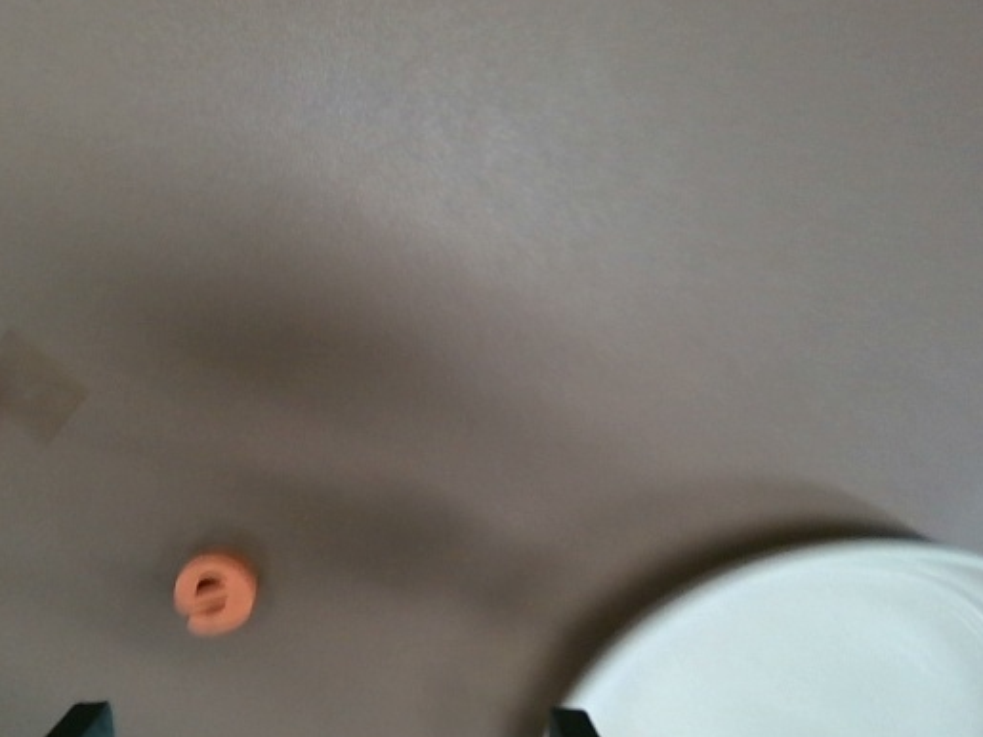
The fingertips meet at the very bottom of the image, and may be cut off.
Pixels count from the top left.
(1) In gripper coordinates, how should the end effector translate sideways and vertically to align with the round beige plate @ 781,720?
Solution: Right by 15.1 centimetres; down by 4.5 centimetres.
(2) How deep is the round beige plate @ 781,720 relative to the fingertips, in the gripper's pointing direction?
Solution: 8.9 centimetres.
